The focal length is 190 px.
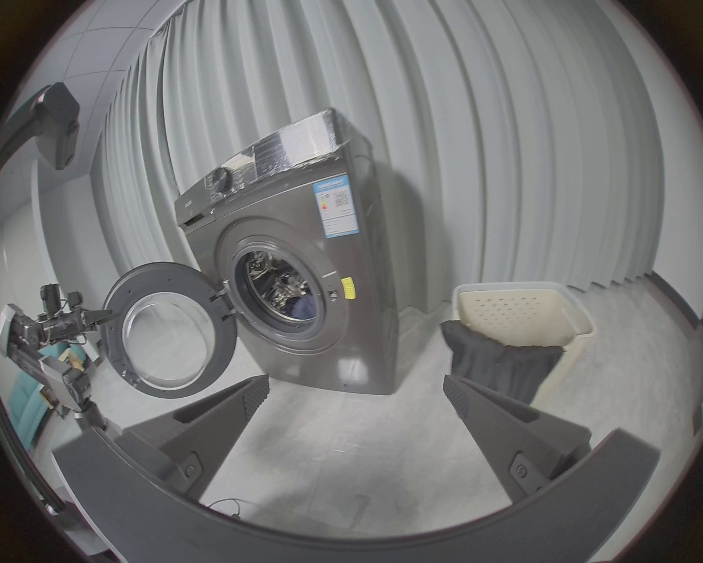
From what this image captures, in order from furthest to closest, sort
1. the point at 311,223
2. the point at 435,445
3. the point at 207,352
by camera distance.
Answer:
the point at 207,352 → the point at 435,445 → the point at 311,223

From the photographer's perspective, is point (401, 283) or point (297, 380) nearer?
point (297, 380)

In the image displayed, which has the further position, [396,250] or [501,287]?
[396,250]

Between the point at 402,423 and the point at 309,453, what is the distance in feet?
1.068

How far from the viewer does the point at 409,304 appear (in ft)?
3.516

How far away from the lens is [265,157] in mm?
322

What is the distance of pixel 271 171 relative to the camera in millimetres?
327

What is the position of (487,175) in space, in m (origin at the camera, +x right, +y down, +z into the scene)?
(0.595, -0.460, 0.663)

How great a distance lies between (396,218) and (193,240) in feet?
2.661

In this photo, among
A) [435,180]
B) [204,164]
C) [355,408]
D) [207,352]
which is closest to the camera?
[207,352]

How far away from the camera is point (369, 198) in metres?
0.432

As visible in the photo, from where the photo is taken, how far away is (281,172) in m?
0.325

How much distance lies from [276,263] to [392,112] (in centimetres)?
82.3

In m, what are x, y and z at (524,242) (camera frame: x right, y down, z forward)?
(0.843, -0.185, 0.722)

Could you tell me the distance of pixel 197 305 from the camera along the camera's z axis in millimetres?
485

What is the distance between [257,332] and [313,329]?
260 mm

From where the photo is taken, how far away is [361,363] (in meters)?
0.555

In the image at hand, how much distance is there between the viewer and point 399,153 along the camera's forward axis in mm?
693

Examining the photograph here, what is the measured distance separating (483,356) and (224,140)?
1.401 meters

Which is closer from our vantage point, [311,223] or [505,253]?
[311,223]

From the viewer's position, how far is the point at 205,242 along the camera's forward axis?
48.5 cm

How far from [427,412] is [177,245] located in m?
1.811

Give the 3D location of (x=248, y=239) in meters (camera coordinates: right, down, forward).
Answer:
(-0.266, -0.106, 0.447)
